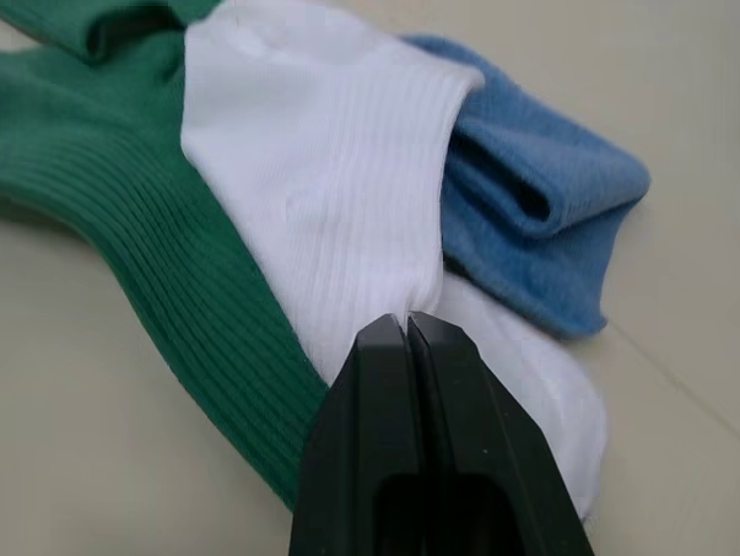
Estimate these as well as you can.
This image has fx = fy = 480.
What distance separates the light blue sock at (539, 220) from the surface at (178, 548)? Roughly is fine.
13 cm
How far from the camera would you say the surface at (504, 125) is? Roughly is fine.
17 cm
What depth would a depth sensor at the camera report for the white sock at (329, 232)? Roughly is fine.
12 cm
Along the viewing direction, how far away is the light blue sock at (539, 220)? Roughly is fine.
14 cm
Let me know the depth of the surface at (269, 378). Roughly is fine.
11 cm
What's the depth to the surface at (408, 161)? Roughly is fine.
13 cm
How far is the surface at (178, 548) from where the picture was taken? Roughly is fine.
10 cm
what is distance of the surface at (73, 201) to the camera
Roughly is fine.
11 cm
